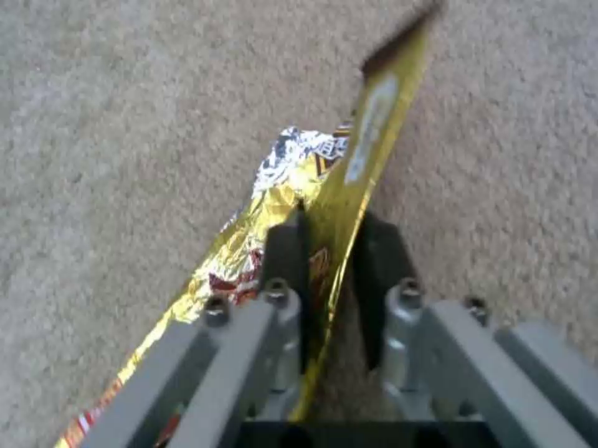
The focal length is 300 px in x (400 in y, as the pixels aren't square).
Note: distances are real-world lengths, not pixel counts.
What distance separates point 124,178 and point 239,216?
0.207 feet

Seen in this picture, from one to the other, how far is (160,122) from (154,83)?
0.066 feet

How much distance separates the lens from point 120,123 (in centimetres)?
16.0

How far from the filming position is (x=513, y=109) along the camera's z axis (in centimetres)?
14.8

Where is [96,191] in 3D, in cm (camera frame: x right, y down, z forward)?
(-10.2, -1.3, 15.1)

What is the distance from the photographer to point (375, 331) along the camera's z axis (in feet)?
0.31

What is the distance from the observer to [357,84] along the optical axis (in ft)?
0.51

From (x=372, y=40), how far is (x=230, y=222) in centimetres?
10.5

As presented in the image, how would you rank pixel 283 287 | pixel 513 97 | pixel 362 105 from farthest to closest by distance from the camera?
pixel 513 97 > pixel 362 105 > pixel 283 287

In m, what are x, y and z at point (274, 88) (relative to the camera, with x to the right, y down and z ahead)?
(-0.014, -0.054, 0.160)

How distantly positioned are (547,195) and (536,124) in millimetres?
28

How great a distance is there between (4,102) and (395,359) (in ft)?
0.74

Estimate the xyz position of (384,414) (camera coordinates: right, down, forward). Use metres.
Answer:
(0.032, 0.054, 0.114)

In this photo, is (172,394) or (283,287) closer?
(172,394)

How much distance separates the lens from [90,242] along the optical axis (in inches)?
5.67

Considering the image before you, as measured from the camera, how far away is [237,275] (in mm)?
126

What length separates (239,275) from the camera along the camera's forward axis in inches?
4.93

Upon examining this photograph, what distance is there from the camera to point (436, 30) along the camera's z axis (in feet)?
0.53

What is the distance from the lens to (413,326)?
82mm

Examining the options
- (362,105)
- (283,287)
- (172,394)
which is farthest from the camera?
(362,105)

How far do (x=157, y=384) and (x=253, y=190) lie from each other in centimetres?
9.0

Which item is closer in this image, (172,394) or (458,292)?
(172,394)
